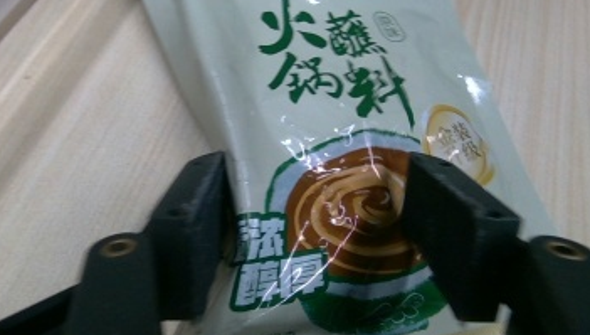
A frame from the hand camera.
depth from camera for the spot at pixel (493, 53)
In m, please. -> Depth: 0.149m.
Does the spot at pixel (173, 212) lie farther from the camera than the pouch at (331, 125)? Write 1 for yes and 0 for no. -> 0
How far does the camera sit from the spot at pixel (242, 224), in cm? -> It's roughly 8.0cm from the lens.
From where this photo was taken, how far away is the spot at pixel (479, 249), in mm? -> 70mm from the camera.
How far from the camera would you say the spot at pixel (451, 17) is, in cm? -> It's roughly 15.1cm from the lens.
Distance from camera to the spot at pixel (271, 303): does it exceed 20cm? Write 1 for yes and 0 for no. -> 0
